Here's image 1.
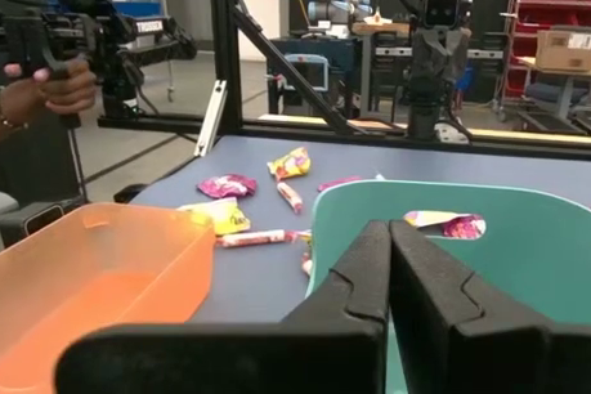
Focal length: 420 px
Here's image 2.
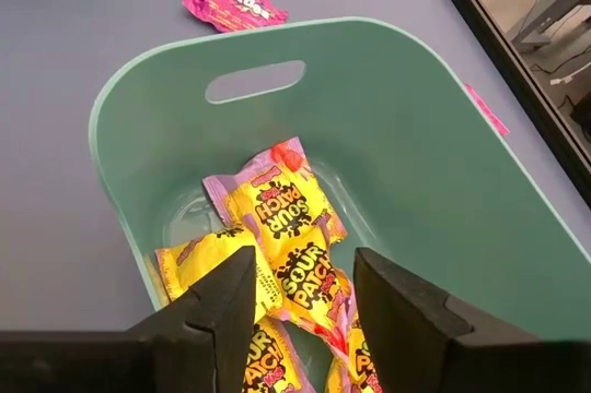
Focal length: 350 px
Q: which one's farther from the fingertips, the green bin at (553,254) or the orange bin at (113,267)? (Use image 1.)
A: orange bin
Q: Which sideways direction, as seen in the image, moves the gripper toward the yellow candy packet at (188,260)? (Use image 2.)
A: left
